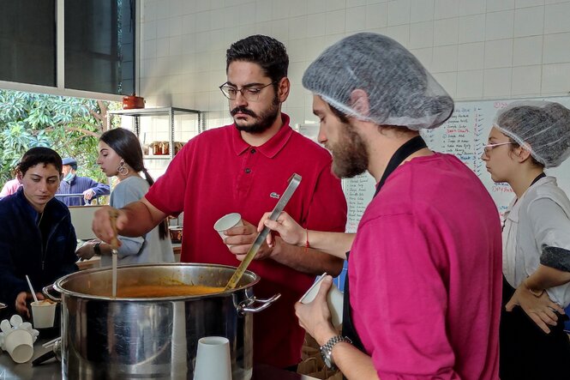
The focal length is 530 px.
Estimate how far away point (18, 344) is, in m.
1.477
